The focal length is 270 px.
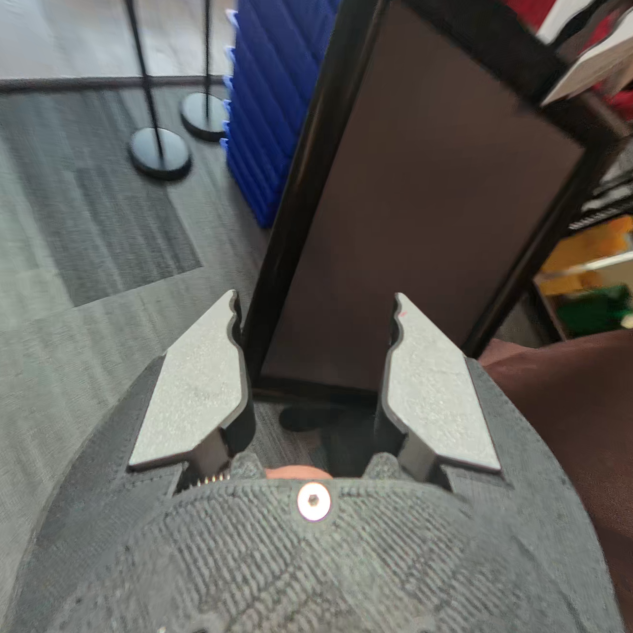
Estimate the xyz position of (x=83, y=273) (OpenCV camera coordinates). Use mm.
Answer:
(-859, -157, 978)

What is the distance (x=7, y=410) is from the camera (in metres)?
0.83

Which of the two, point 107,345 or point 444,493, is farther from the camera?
point 107,345

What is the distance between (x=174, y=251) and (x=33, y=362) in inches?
23.35

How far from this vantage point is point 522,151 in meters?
0.20

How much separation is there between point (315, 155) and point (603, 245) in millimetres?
2295

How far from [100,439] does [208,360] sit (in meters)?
0.03

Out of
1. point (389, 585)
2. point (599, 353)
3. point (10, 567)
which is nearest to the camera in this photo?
point (389, 585)

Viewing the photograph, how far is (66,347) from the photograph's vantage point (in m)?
0.92

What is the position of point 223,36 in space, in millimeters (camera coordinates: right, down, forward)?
(-493, -1484, 1406)

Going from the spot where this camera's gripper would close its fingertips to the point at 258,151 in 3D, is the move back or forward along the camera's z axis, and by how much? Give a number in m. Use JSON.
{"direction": "forward", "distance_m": 0.809}

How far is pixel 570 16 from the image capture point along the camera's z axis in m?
0.17

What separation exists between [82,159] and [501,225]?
4.818 feet

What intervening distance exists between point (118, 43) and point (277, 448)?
6.267ft

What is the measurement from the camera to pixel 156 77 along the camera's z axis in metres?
1.21

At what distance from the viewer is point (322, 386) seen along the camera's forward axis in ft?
0.84

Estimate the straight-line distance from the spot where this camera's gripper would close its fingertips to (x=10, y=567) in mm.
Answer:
1311

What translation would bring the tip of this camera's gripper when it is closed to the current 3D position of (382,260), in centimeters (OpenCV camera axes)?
(5.3, -2.9, 6.0)

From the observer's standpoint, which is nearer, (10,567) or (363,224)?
(363,224)

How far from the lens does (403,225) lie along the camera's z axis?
0.20 meters

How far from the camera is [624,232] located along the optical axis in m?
1.52

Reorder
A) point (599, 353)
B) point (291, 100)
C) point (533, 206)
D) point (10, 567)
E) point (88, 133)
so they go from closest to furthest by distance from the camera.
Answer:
point (533, 206)
point (599, 353)
point (291, 100)
point (10, 567)
point (88, 133)

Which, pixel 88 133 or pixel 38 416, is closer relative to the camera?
pixel 38 416

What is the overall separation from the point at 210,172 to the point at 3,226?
759 millimetres

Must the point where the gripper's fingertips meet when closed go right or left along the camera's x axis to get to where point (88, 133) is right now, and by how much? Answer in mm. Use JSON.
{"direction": "left", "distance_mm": 927}

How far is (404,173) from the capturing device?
0.19m

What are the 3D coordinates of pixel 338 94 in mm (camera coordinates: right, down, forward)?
(13, -129, 154)
